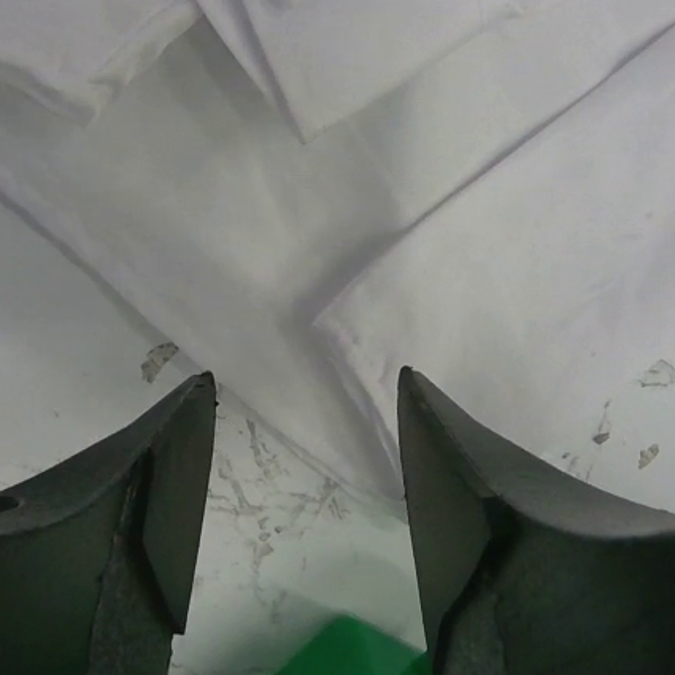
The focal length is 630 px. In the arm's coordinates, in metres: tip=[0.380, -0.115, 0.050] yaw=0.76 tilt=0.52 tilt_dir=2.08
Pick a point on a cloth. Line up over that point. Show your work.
Cloth: at (59, 8)
Spot straight below the gripper: (287, 327)
Error right in the image ≈ -0.046 m
Error up in the image ≈ 0.082 m
Image right, in the arm's axes = (cos(yaw), sin(yaw)) = (cos(0.76), sin(0.76)) = (0.725, 0.689)
Image up, in the arm's axes = (-sin(yaw), cos(yaw)) = (-0.689, 0.725)
Move = error right × image right + error up × image up = -0.046 × (0.725, 0.689) + 0.082 × (-0.689, 0.725) = (-0.090, 0.028) m
Goal = tip + move = (0.380, -0.115) + (-0.090, 0.028) = (0.290, -0.087) m
Length of the move = √((-0.090)² + 0.028²) = 0.094 m
Lined up already (within 0.02 m)? 0.094 ≥ 0.02, so no
